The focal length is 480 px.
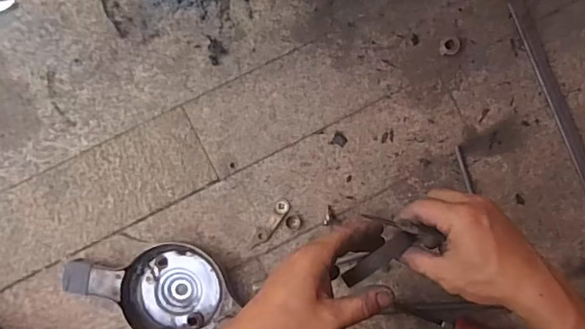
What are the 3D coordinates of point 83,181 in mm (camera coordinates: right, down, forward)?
(-229, 20, 620)

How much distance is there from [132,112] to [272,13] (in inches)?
7.86

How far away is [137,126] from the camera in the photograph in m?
0.616

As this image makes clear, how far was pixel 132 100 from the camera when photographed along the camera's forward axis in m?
0.618

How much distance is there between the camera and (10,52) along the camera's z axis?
25.24 inches

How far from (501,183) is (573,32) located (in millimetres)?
208

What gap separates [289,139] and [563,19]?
0.366 m

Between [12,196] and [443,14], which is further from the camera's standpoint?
[12,196]

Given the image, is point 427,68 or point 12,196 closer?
point 427,68

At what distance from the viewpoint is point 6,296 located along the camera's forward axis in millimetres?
627

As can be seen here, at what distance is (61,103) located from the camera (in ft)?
2.066

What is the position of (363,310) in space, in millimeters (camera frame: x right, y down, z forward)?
(57, 113, 366)

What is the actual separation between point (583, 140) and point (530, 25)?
0.156m

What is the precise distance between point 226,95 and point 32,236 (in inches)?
10.64

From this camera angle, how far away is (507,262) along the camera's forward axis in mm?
331

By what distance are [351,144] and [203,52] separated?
205 mm

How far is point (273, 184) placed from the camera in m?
0.588

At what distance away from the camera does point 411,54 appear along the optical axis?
567 mm

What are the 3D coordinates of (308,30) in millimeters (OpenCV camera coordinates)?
(24, -162, 590)

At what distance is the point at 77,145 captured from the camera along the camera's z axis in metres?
0.623
